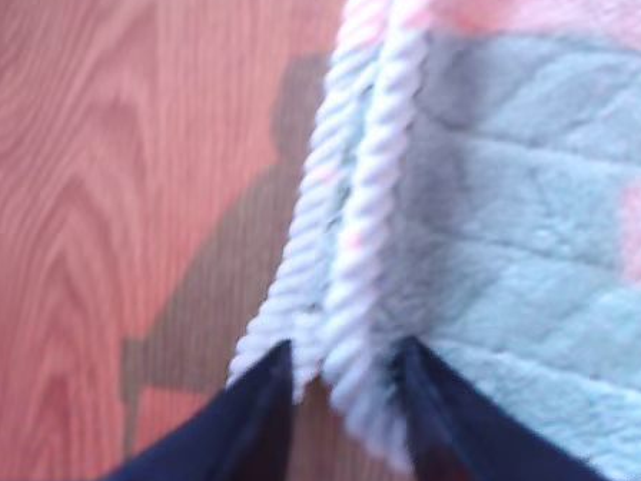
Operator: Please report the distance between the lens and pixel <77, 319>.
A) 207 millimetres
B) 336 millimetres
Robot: A) 207 millimetres
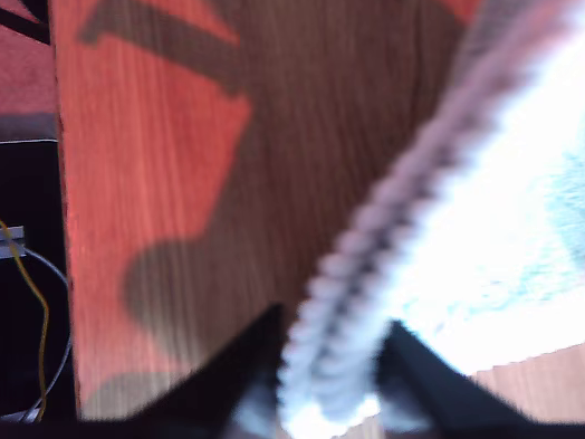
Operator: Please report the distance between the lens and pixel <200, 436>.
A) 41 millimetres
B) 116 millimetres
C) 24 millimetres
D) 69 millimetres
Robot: D) 69 millimetres
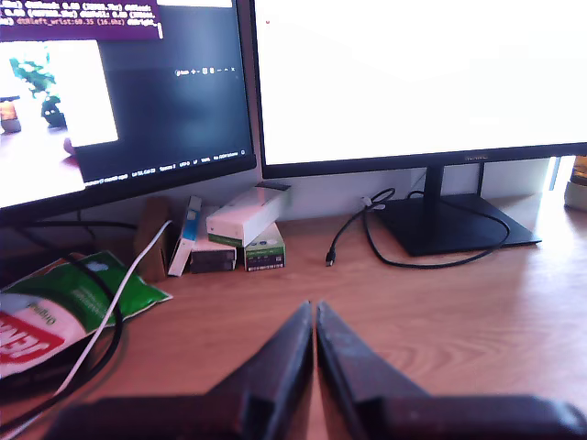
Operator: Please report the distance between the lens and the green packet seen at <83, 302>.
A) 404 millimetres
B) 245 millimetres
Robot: A) 404 millimetres
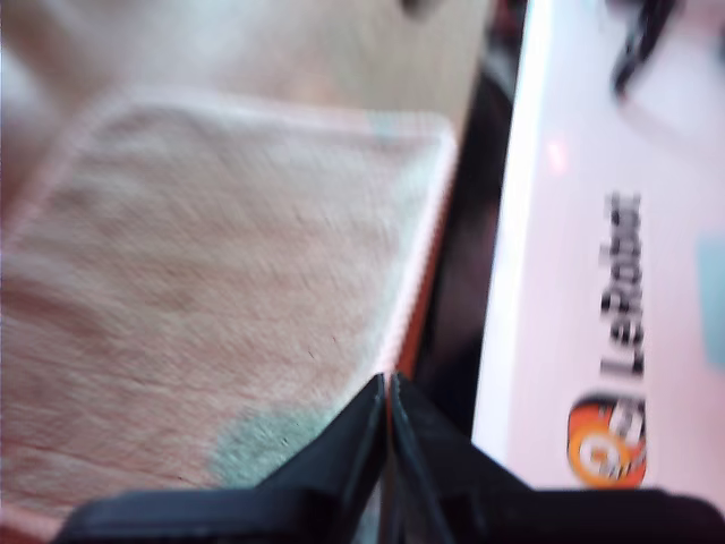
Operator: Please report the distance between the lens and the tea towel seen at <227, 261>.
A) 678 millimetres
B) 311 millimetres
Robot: B) 311 millimetres
